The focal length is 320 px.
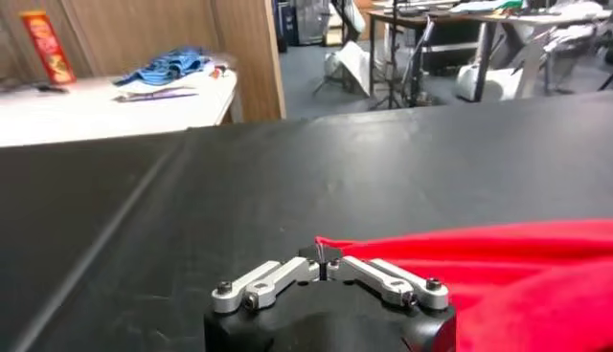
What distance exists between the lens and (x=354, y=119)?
1.763ft

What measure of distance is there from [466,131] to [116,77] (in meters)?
1.065

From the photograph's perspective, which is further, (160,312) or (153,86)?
(153,86)

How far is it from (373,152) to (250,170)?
0.554 ft

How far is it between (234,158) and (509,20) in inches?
60.72

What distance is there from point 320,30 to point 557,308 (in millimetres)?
5899

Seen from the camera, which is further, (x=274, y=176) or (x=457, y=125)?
(x=457, y=125)

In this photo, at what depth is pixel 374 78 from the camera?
3.158 m

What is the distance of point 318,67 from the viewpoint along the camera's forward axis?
4.273 meters

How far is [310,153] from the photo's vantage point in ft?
1.463

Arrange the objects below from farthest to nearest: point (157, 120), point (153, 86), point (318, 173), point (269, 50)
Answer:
point (269, 50) → point (153, 86) → point (157, 120) → point (318, 173)

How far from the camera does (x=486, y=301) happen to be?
23.1cm

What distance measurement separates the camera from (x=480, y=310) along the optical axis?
211 mm

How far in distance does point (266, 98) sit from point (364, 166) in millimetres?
686

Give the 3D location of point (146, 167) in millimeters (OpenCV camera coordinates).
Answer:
(-231, -13, 449)

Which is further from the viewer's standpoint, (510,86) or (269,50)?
(510,86)

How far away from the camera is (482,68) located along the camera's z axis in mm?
2159

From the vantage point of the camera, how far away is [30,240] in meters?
0.327

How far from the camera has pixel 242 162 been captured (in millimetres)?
439

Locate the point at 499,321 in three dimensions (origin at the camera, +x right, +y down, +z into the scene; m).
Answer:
(0.125, 0.094, 0.202)

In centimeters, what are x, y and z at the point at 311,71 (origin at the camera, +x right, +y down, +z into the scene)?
(6.2, -138.1, 410.7)

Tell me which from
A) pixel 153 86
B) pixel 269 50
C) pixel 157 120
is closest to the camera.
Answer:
pixel 157 120

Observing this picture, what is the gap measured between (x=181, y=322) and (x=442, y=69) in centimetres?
400.8
